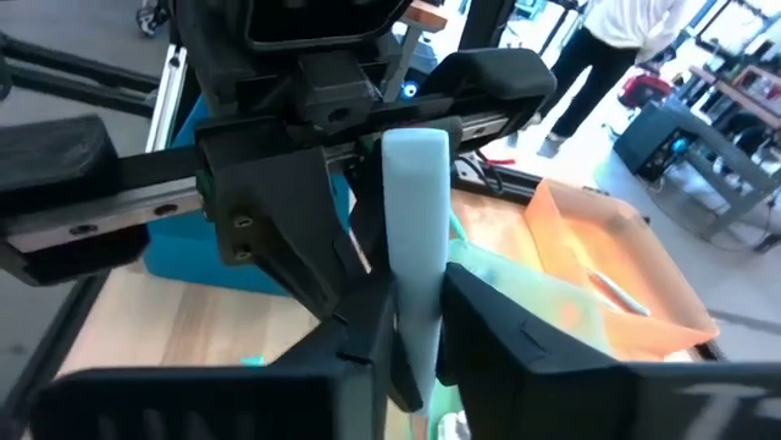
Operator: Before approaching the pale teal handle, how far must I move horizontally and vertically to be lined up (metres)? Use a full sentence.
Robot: In the wrist camera view, aligning the jaws with the pale teal handle takes a move of 0.005 m to the left and 0.008 m up.
